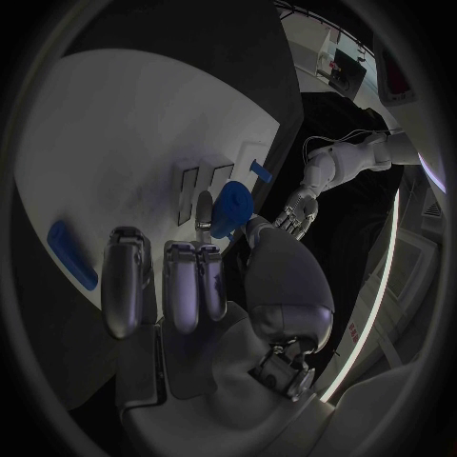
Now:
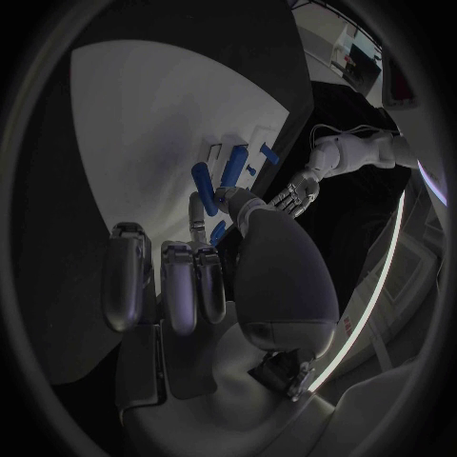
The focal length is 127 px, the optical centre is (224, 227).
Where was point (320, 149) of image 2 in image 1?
[314, 164]
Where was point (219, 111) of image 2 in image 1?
[192, 126]
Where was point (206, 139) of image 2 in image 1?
[177, 164]
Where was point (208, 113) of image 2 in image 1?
[176, 130]
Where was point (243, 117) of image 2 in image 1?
[226, 132]
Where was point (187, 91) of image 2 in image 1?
[141, 103]
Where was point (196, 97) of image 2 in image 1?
[156, 109]
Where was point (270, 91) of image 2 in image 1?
[258, 100]
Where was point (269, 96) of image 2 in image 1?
[257, 106]
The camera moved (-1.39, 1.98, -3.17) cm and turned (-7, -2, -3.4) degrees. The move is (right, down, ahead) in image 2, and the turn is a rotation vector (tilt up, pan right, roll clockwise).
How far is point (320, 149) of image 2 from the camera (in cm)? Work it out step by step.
Same point in image 1: (314, 164)
Lens distortion: too large to triangulate
Depth ≈ 32.8 cm
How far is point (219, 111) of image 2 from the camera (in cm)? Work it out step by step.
Same point in image 1: (192, 126)
Lens distortion: too large to triangulate
Depth ≈ 11.6 cm
